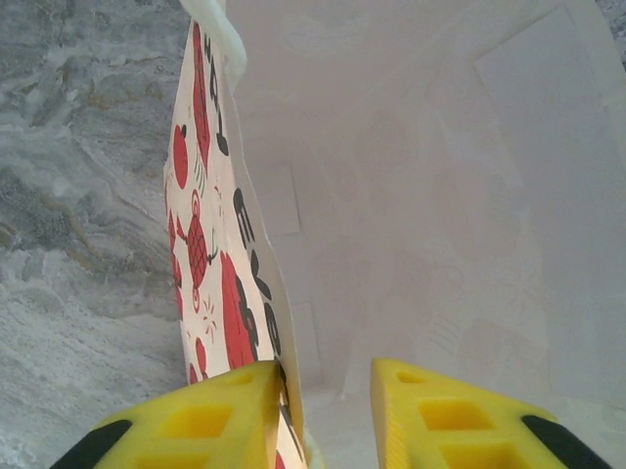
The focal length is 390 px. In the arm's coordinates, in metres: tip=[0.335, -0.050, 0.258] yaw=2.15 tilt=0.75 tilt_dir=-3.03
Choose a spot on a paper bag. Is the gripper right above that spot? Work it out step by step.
Paper bag: pixel (233, 305)
Spot straight below the gripper: (206, 334)
Gap right in the image ≈ -0.017 m, after correcting for the viewing angle (in raw pixels, the point is right of the landing spot)
Gap up in the image ≈ 0.018 m
Image right, in the arm's axes = (cos(yaw), sin(yaw)) = (cos(2.15), sin(2.15)) = (-0.547, 0.837)
Image up, in the arm's axes = (-sin(yaw), cos(yaw)) = (-0.837, -0.547)
Move = gap right × image right + gap up × image up = -0.017 × (-0.547, 0.837) + 0.018 × (-0.837, -0.547) = (-0.006, -0.024) m
New position = tip + move = (0.335, -0.050) + (-0.006, -0.024) = (0.329, -0.074) m
Distance to move = √((-0.006)² + (-0.024)²) = 0.025 m
Lined up (within 0.02 m)? 0.025 ≥ 0.02, so no
